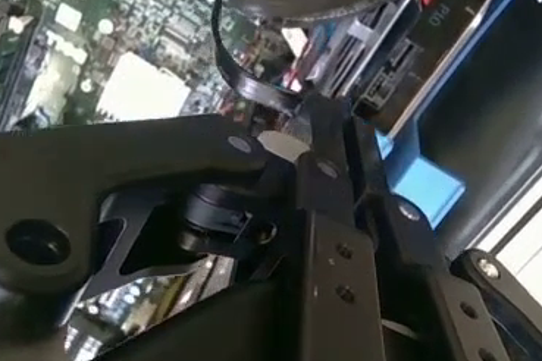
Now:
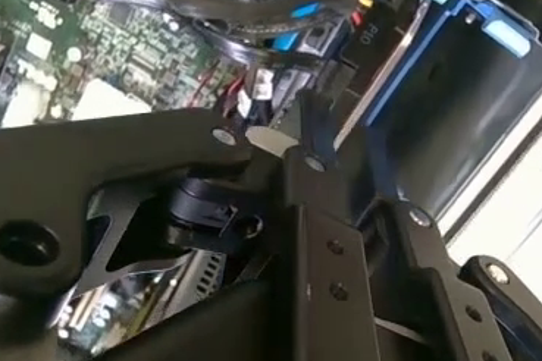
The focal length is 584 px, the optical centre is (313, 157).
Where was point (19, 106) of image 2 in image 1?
[48, 79]
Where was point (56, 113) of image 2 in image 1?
[86, 88]
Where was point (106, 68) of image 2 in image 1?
[138, 40]
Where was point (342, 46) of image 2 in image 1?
[407, 27]
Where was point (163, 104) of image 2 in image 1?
[197, 80]
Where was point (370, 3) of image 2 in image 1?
out of view
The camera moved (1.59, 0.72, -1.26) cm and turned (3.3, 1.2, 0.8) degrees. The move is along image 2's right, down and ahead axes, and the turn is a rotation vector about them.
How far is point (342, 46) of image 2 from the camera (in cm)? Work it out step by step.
Same point in image 1: (407, 27)
Lens distortion: small
With the camera's turn undone = (407, 27) rotated by (-3.3, -1.2, -0.8) degrees = (392, 61)
Shift in x = 392 − 342 = 50 px
Pixels from centre = 392 − 313 = 79 px
Depth = (focal length × move right − pixels from centre × move ahead) ÷ shift = (584 × 1.59 − 79 × (-1.26)) ÷ 50 = (928.56 − (-99.54)) ÷ 50 = 1028.1 ÷ 50 = 20.6 cm
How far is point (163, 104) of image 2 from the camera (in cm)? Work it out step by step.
Same point in image 1: (197, 80)
Lens distortion: small
With the camera's turn undone = (197, 80) rotated by (-3.3, -1.2, -0.8) degrees = (184, 115)
Shift in x = 184 − 163 = 21 px
Pixels from centre = 184 − 313 = -129 px
Depth = (focal length × move right − pixels from centre × move ahead) ÷ shift = (584 × 1.59 − (-129) × (-1.26)) ÷ 21 = (928.56 − 162.54) ÷ 21 = 766.02 ÷ 21 = 36.5 cm
